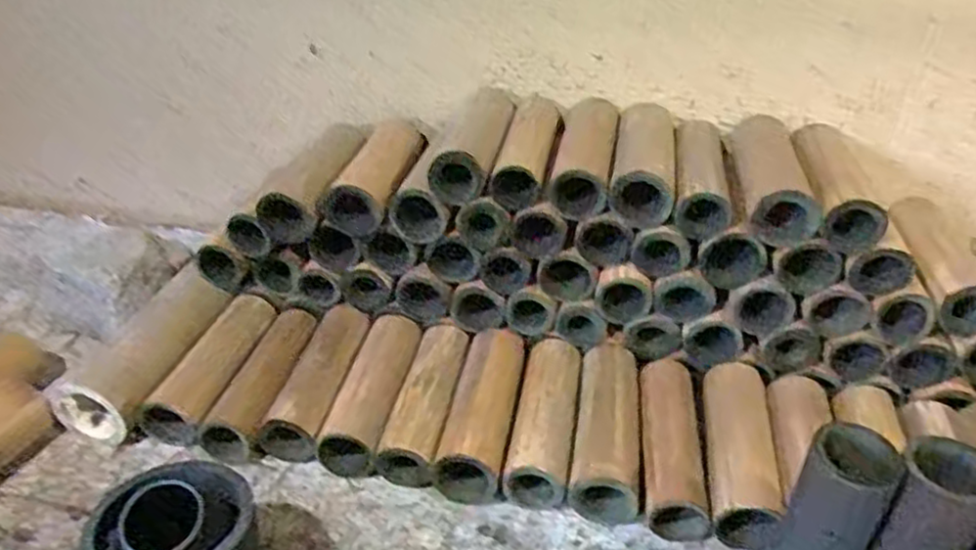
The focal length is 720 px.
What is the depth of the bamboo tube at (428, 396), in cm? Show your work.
Edges: (441, 324), (398, 485)
Real size ≈ 15.9 cm
Size in pixels = sqrt((441 - 398)^2 + (485 - 324)^2) = 167 px
Distance = focal length * real size / size in pixels = 720 * 15.9 / 167 = 68.6 cm
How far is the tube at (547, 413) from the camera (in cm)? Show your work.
Edges: (557, 338), (530, 507)
Real size ≈ 15.9 cm
Size in pixels = sqrt((557 - 530)^2 + (507 - 338)^2) = 171 px
Distance = focal length * real size / size in pixels = 720 * 15.9 / 171 = 66.9 cm
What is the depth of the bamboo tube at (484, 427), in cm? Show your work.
Edges: (496, 329), (460, 502)
Real size ≈ 16.4 cm
Size in pixels = sqrt((496 - 460)^2 + (502 - 329)^2) = 177 px
Distance = focal length * real size / size in pixels = 720 * 16.4 / 177 = 66.7 cm
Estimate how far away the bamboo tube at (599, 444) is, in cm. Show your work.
Edges: (606, 343), (602, 523)
Real size ≈ 16.5 cm
Size in pixels = sqrt((606 - 602)^2 + (523 - 343)^2) = 180 px
Distance = focal length * real size / size in pixels = 720 * 16.5 / 180 = 66.0 cm
